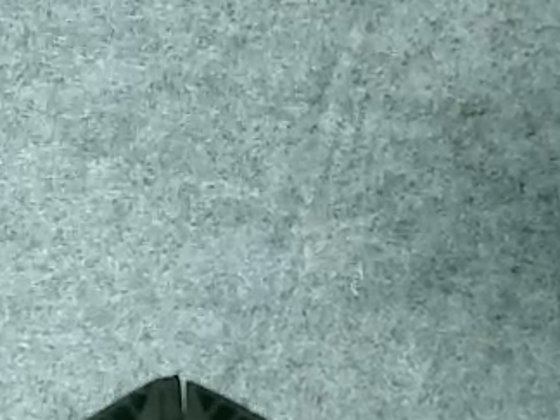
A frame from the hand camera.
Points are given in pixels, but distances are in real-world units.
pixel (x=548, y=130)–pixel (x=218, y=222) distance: 98 mm.
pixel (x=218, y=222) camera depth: 235 mm.
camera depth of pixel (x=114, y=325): 237 mm.
